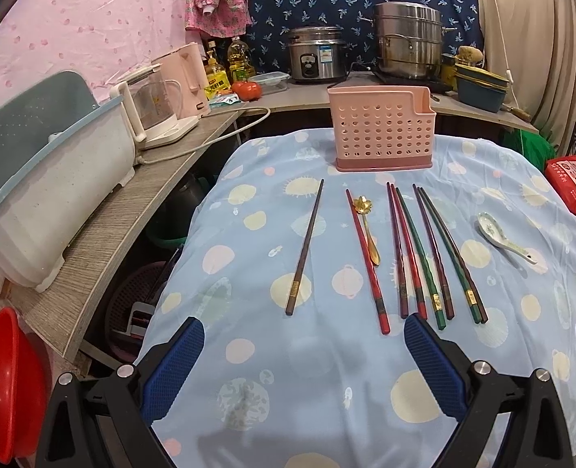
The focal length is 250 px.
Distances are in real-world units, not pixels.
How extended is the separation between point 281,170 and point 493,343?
431mm

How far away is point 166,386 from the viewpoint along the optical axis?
0.070 m

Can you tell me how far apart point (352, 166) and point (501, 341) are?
0.364 m

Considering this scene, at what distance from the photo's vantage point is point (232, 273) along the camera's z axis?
0.987 ft

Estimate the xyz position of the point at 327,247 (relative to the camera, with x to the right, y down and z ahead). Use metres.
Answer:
(0.049, 0.017, 0.310)

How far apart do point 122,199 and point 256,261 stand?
30.4 cm

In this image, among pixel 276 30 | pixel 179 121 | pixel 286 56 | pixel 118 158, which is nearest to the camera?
pixel 118 158

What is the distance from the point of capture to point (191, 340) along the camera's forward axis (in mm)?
97

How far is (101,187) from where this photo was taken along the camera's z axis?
14.41 inches

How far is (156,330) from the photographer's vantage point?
25.6 cm

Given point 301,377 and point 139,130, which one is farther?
point 139,130

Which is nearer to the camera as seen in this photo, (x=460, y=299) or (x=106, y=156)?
(x=460, y=299)

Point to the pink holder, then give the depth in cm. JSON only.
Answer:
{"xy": [380, 132], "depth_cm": 37.5}

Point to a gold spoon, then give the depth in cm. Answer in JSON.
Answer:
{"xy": [366, 227], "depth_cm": 32.4}

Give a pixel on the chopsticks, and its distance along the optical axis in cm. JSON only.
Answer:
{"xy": [422, 257], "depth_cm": 26.8}

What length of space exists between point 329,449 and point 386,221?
0.283 m

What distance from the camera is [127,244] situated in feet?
1.008

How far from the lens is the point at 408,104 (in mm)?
333

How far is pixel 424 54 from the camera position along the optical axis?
2.093 ft

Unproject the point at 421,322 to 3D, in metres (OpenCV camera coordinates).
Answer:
(0.057, 0.038, 0.093)
